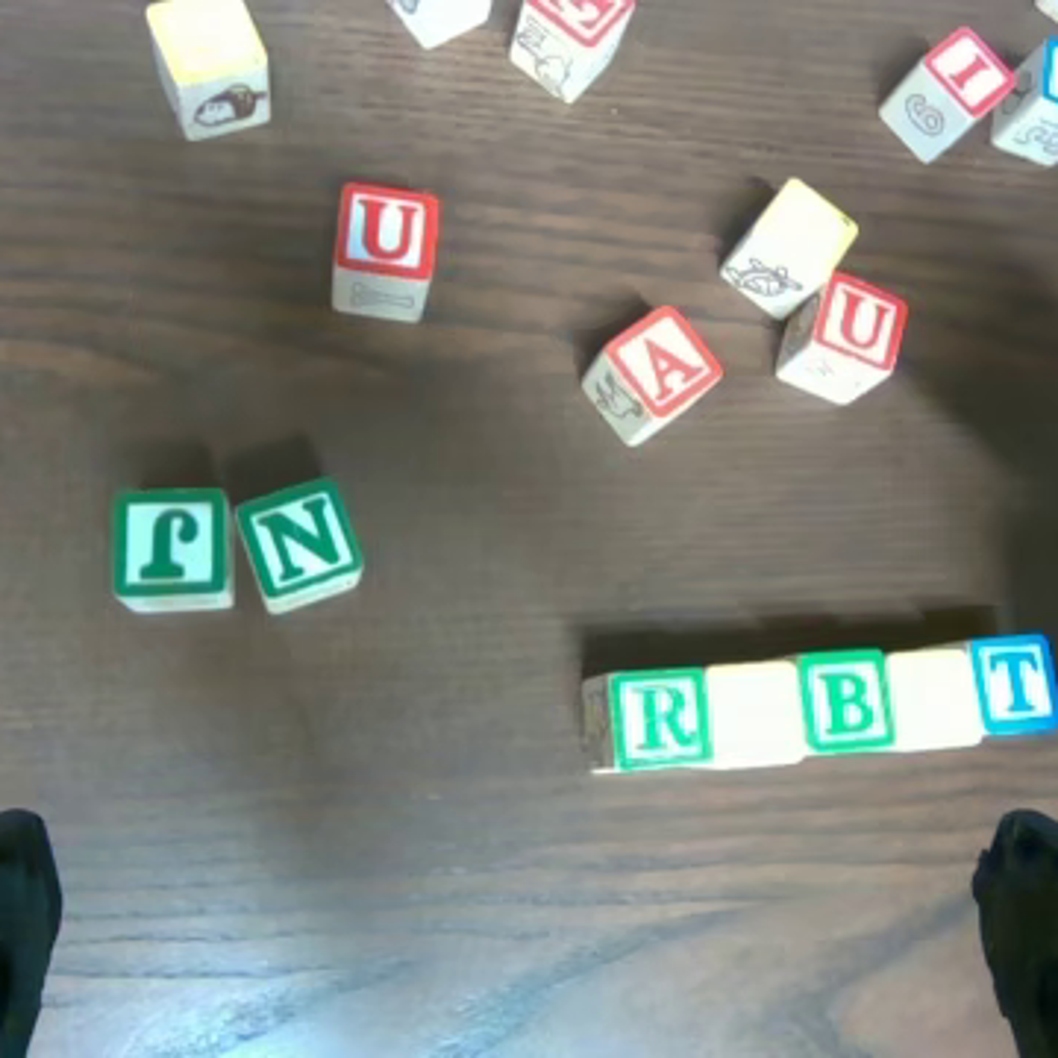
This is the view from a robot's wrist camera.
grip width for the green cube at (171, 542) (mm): 30
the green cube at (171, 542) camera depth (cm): 26.2
